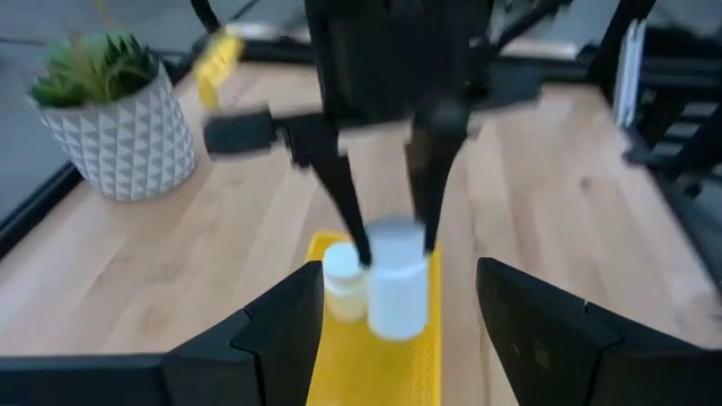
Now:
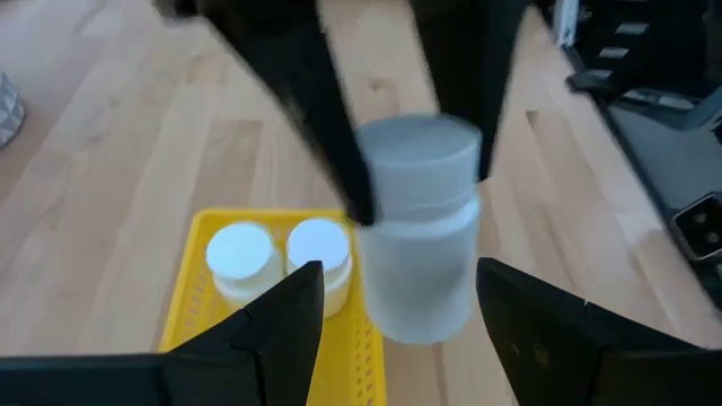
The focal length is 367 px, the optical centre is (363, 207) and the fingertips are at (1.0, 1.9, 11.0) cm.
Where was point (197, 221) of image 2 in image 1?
[314, 239]
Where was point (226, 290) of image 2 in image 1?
[330, 288]
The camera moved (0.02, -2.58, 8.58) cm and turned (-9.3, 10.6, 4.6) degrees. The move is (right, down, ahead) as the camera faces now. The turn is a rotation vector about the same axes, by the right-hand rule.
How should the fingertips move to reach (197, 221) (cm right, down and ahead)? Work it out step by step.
In image 1: (314, 239)
Lens distortion: small
Corrected for the turn = (314, 239) rotated by (9.3, -10.6, -4.6) degrees = (243, 186)
Disparity in x = 243 - 197 = 46 px
Pixels from centre = 243 - 363 = -120 px
Depth = (focal length * move right - pixels from centre * move ahead) / disparity = (367 * 0.02 - (-120) * 8.58) / 46 = (7.34 - (-1029.6)) / 46 = 1036.94 / 46 = 22.5 cm
Right of the camera = (x - centre x) * depth / focal length = (197 - 363) * 22.5 / 367 = -10.2 cm
Down from the camera = (y - centre y) * depth / focal length = (221 - 207) * 22.5 / 367 = 0.9 cm
From the fingertips = (right, down, depth) - fingertips = (-10.2, 0.9, 22.5) - (1.0, 1.9, 11.0) = (-11.2, -1.0, 11.5) cm
Between the fingers? no
